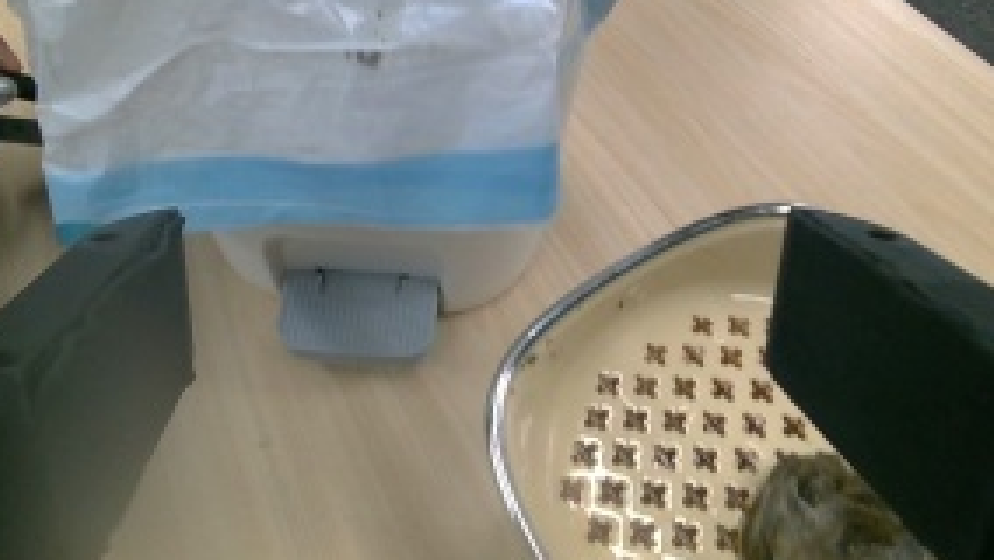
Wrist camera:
<question>2 inches wide hole, the small grey foot pedal pass or not
(yes/no)</question>
<answer>Yes</answer>
<question>How long is the small grey foot pedal physically?</question>
<answer>About 2.6 inches</answer>
<question>Can you tell how far the strainer tray is from the camera?</question>
<answer>About 8.3 inches</answer>
